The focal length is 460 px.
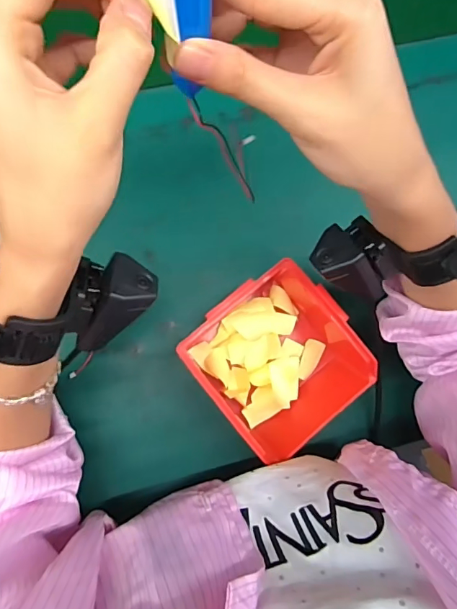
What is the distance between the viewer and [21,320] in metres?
0.225

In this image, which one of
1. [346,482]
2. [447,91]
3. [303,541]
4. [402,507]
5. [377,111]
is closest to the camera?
[377,111]

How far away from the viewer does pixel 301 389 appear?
1.386 feet

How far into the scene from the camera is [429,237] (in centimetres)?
25.8

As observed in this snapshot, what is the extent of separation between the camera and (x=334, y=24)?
0.596ft

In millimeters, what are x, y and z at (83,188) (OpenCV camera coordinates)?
(-58, -46, 182)

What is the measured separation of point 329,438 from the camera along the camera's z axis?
0.445 metres

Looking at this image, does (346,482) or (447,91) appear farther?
(447,91)

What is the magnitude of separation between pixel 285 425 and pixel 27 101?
33.1 cm

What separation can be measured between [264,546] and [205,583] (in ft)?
0.173

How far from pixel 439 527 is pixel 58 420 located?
27.2cm

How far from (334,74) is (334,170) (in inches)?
1.59

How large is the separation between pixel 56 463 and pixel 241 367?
173 mm

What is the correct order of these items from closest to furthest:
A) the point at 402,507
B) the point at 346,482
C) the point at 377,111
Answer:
the point at 377,111, the point at 402,507, the point at 346,482

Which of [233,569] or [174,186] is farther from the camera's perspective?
[174,186]

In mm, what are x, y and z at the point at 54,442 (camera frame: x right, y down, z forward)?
(-127, 101, 332)

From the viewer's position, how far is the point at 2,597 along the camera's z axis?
23.1cm

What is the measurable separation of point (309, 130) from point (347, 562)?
0.230 m

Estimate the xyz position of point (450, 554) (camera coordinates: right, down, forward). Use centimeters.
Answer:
(10.5, 11.9, 21.6)

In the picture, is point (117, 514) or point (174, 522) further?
point (117, 514)

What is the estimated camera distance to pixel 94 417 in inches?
15.93

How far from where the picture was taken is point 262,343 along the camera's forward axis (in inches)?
16.21

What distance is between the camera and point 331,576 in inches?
9.88
